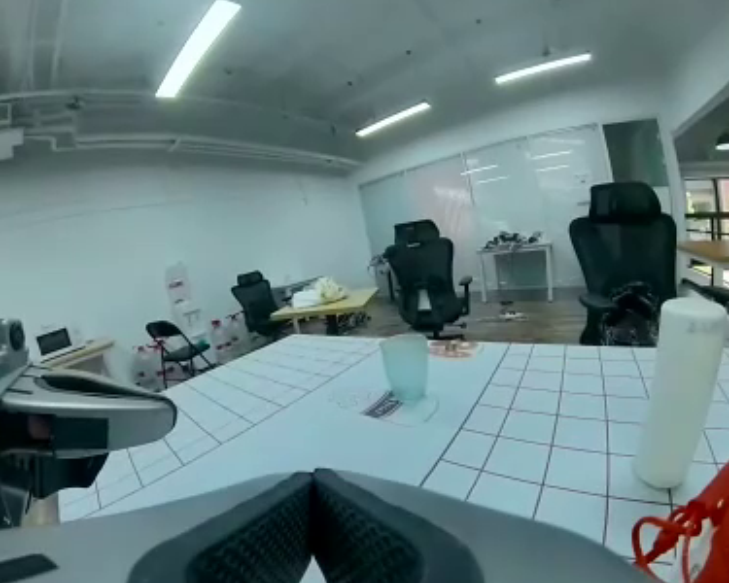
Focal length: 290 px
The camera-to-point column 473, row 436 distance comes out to 0.33 m.
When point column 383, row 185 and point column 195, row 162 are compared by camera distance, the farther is point column 383, row 185.
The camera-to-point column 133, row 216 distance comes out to 2.71 m.
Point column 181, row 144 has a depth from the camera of 2.95 m.
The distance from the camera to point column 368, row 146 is 5.37 m.
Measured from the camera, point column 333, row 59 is 3.46 m away.
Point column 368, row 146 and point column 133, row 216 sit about 4.20 m from each other.
